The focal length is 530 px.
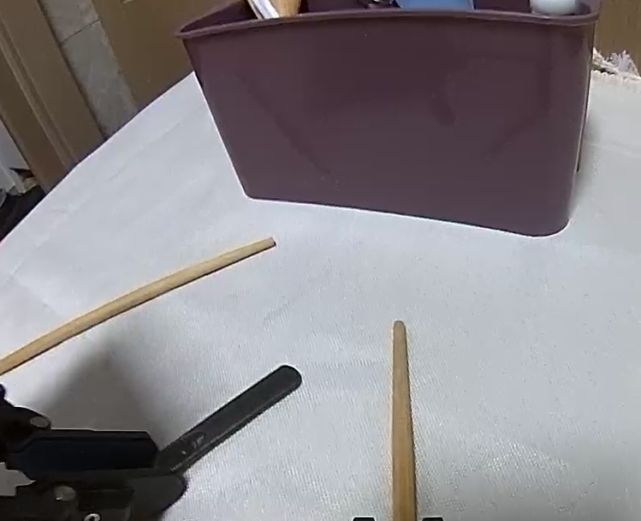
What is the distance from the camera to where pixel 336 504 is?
157mm

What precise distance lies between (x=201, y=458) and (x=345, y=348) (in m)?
0.069

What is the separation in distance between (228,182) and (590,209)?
7.93 inches

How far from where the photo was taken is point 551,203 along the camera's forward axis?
0.689 feet

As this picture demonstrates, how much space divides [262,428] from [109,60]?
60.6 cm

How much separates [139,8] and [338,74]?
450 mm

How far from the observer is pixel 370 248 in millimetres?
241

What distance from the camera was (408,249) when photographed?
0.234 metres

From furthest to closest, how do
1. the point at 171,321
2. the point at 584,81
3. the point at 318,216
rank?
the point at 318,216 > the point at 171,321 > the point at 584,81

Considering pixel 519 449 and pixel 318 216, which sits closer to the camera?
pixel 519 449

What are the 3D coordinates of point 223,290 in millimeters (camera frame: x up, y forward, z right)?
(-13, 245, -45)

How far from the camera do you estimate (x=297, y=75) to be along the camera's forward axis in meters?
0.223

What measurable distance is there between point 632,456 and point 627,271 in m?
0.086

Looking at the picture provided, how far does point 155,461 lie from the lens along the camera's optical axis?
7.00 inches

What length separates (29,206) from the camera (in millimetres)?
1535

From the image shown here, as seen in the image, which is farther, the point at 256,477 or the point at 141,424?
the point at 141,424

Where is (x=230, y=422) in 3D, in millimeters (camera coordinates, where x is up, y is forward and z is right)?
(-58, 187, -34)

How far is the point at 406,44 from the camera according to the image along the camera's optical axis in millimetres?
190

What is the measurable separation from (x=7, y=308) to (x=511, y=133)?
0.302 m

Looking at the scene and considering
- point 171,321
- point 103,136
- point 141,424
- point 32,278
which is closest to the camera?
point 141,424

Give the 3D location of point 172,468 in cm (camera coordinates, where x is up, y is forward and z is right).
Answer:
(-7.2, 17.6, -5.6)

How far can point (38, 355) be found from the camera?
0.253 meters

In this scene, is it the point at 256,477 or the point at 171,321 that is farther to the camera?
the point at 171,321
